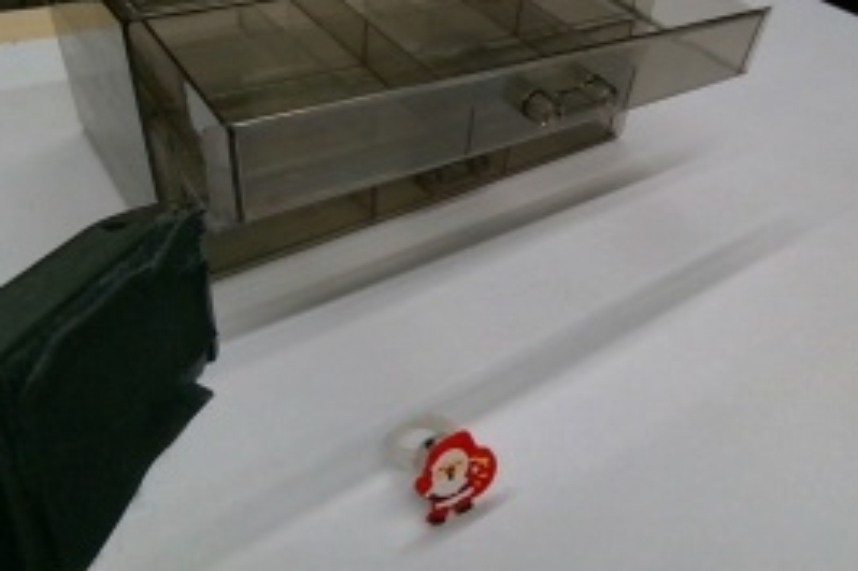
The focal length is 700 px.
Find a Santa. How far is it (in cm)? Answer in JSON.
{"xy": [456, 466], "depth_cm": 19.1}
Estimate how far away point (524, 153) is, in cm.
33.5
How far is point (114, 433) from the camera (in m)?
0.071
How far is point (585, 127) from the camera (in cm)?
36.1
